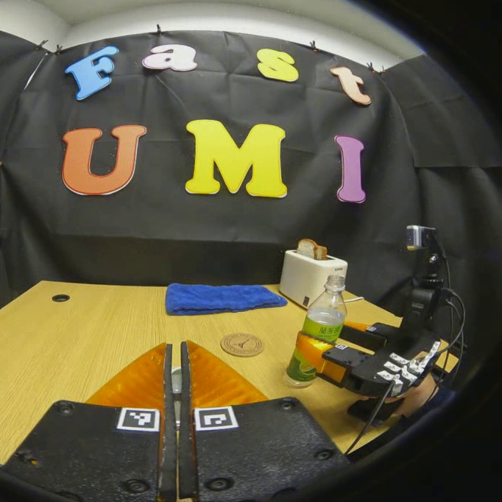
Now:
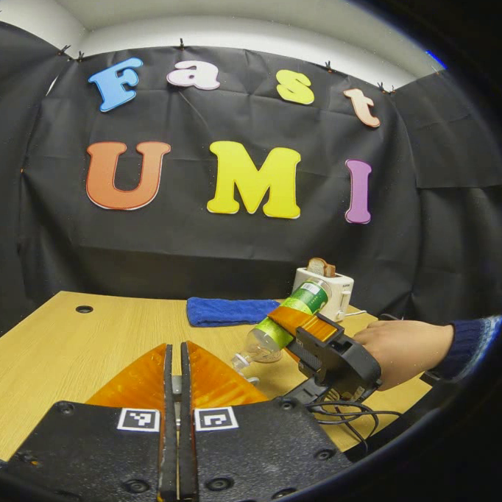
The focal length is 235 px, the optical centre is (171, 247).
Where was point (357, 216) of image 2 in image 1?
[350, 194]
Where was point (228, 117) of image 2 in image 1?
[206, 96]
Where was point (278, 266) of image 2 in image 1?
[265, 248]
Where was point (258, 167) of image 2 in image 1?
[239, 145]
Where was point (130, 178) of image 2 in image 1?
[106, 162]
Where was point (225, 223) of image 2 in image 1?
[206, 204]
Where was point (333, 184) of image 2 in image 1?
[322, 161]
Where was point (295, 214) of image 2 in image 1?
[281, 193]
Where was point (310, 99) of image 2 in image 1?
[294, 77]
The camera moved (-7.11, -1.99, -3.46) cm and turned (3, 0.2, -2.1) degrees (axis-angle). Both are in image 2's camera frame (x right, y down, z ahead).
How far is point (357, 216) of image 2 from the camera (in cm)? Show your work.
Match in image 1: (350, 194)
Lens distortion: too large to triangulate
Estimated depth ≈ 69.7 cm
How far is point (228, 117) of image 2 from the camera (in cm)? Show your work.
Match in image 1: (206, 96)
Lens distortion: too large to triangulate
Estimated depth ≈ 75.3 cm
